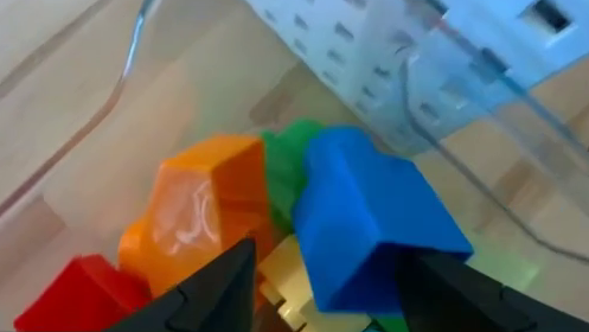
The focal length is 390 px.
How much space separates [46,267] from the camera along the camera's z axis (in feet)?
0.567

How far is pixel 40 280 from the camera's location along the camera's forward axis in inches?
6.76

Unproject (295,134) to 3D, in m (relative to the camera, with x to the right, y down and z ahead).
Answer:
(0.000, -0.012, 0.150)

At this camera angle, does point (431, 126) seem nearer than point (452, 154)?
Yes

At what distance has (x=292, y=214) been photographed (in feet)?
0.444

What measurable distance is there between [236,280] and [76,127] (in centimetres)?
14.6

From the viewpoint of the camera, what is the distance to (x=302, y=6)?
146 millimetres

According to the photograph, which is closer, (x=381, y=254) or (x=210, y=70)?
(x=381, y=254)

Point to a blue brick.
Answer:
[367,230]

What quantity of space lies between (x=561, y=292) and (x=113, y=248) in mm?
210

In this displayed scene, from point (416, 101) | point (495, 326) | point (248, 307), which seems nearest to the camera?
point (495, 326)

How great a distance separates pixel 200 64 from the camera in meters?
0.190

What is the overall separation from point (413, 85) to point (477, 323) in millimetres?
81

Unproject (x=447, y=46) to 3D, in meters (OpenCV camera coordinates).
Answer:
(0.039, -0.030, 0.099)

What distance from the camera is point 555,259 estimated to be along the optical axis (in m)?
0.178

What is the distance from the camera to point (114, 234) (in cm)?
17.6

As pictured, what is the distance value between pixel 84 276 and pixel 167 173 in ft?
0.151

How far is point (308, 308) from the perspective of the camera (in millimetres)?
128
